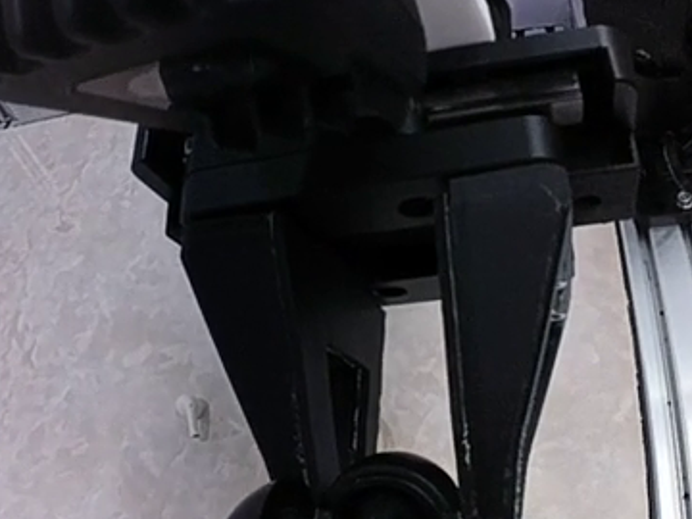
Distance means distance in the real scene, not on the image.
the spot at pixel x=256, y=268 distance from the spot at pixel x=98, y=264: 18.5 inches
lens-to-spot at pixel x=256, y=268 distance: 4.6 inches
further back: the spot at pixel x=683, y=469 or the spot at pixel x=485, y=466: the spot at pixel x=683, y=469
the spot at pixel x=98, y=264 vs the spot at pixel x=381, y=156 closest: the spot at pixel x=381, y=156
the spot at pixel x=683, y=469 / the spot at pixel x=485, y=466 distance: 10.8 inches
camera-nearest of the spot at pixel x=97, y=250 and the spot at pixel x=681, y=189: the spot at pixel x=681, y=189
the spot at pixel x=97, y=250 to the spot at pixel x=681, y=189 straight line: 18.1 inches
